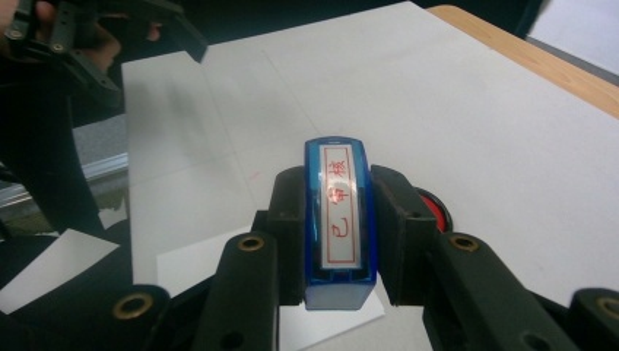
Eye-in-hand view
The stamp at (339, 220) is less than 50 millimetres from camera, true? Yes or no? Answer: No.
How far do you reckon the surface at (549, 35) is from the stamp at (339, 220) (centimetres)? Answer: 191.7 centimetres.
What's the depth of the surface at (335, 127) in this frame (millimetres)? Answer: 353 millimetres.
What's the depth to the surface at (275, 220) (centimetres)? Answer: 7.4 centimetres.
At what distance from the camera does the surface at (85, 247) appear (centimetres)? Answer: 29.8 centimetres.
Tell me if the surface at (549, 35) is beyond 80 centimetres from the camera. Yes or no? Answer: Yes.
